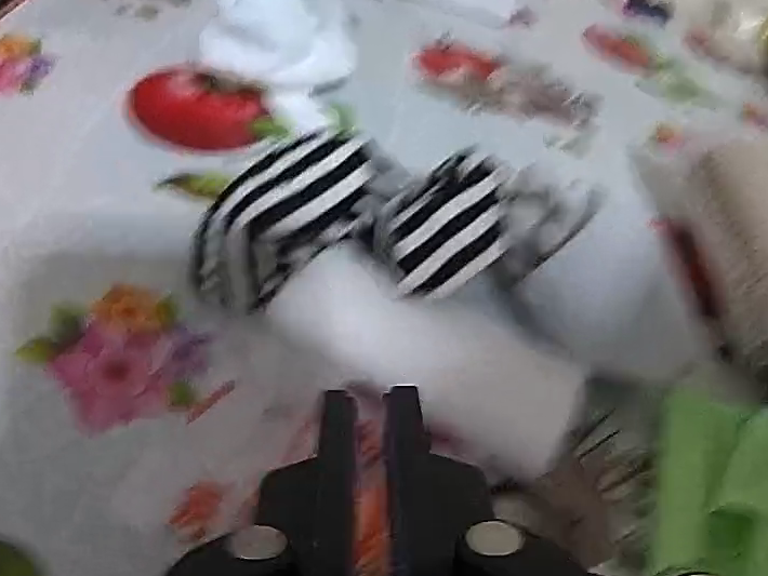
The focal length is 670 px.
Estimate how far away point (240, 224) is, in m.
0.21
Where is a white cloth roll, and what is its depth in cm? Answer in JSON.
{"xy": [533, 407], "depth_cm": 18.7}
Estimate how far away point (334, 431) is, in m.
0.10
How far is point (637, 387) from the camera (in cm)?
23.4
